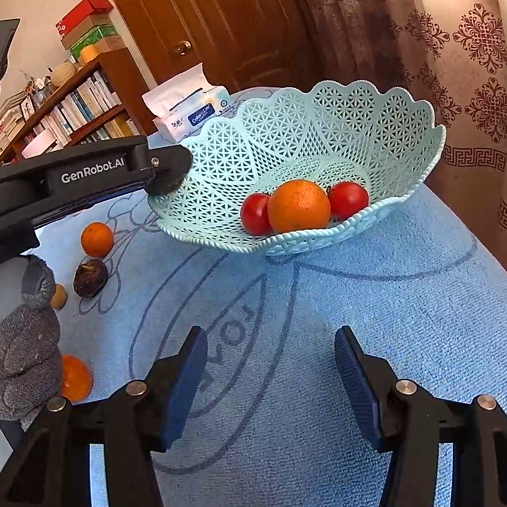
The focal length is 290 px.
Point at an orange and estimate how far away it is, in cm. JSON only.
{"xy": [298, 204], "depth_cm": 16.3}
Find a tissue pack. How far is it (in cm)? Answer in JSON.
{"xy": [185, 100], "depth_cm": 42.3}
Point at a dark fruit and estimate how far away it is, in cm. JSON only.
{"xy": [92, 274], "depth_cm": 22.9}
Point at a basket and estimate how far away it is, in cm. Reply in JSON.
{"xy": [327, 135], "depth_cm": 25.1}
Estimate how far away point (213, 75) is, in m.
1.09
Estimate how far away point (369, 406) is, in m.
0.07
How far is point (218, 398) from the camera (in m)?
0.13
